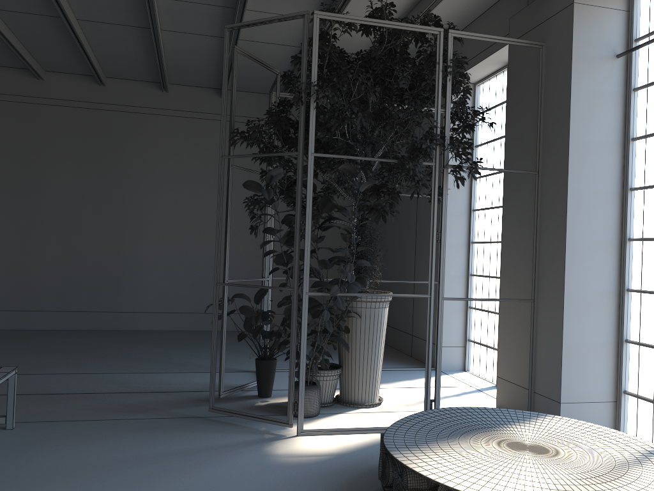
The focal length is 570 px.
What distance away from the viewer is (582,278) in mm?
4687

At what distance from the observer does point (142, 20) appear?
283 inches

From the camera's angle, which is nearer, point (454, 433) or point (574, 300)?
point (454, 433)

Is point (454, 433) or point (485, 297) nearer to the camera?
point (454, 433)

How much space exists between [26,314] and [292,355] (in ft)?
22.2

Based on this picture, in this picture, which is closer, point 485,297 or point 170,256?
point 485,297

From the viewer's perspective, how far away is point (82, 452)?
398 centimetres

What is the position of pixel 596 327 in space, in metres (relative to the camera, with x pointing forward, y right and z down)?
(4.72, 2.24, 0.68)

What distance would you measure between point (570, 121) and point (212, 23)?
4.65 metres

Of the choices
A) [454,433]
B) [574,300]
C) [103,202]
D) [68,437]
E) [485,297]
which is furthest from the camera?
[103,202]

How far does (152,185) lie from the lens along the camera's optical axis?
9874mm

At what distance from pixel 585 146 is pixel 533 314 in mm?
1504

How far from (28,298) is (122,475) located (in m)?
6.88

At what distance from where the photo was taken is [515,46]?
5.53 meters

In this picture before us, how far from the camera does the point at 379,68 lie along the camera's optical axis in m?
5.17

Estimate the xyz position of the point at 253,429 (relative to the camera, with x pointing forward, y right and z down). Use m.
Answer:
(4.62, -0.60, 1.50)

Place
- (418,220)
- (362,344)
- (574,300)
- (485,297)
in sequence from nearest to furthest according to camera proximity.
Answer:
1. (574,300)
2. (362,344)
3. (485,297)
4. (418,220)

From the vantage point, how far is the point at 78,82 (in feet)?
31.5

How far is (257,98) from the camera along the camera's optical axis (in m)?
10.3

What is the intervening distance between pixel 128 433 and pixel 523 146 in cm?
425

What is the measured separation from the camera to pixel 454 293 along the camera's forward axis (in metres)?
7.37

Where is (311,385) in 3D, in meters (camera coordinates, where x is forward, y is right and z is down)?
(5.05, -0.13, 1.25)

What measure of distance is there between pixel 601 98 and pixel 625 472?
10.1ft
